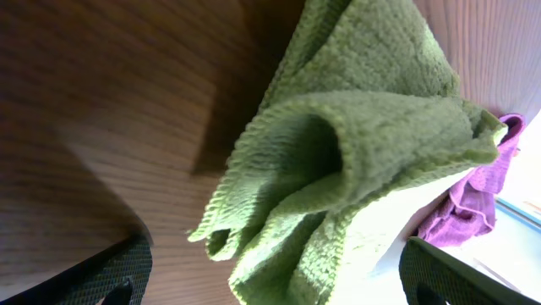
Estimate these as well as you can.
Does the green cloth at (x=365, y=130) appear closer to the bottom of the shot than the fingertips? no
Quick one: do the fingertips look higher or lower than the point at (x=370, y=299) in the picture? higher
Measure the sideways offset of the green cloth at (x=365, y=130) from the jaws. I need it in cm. right by 2.0 centimetres
